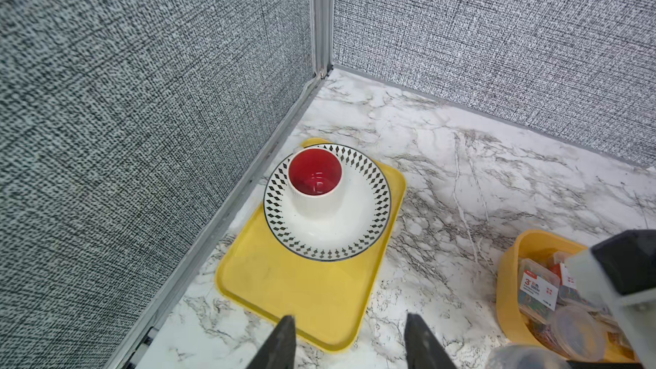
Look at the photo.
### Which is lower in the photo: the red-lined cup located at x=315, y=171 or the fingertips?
the fingertips

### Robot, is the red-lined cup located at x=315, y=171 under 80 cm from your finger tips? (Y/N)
Y

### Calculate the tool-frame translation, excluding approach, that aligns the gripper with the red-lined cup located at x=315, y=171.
left 5.1 cm, then down 7.5 cm

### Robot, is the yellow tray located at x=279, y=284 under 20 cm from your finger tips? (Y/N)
N

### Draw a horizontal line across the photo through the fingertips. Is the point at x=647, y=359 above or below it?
below

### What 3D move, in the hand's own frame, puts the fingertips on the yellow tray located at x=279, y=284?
left 9.9 cm, then down 19.3 cm, then forward 19.8 cm

